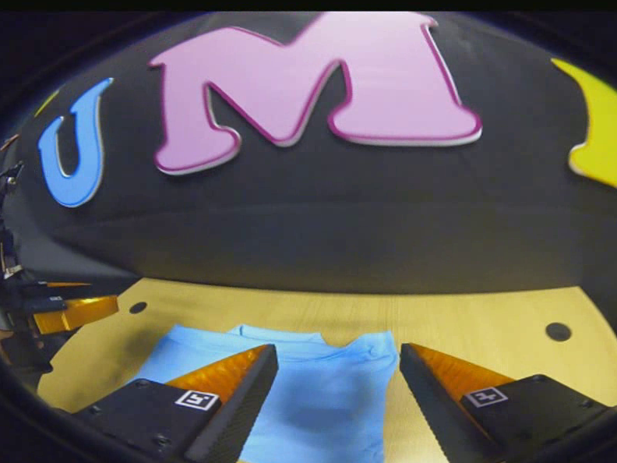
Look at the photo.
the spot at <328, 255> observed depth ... 34 centimeters
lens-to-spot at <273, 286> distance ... 43 centimeters
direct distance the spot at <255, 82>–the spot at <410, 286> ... 38 centimeters
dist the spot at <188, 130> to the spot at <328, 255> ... 27 centimeters
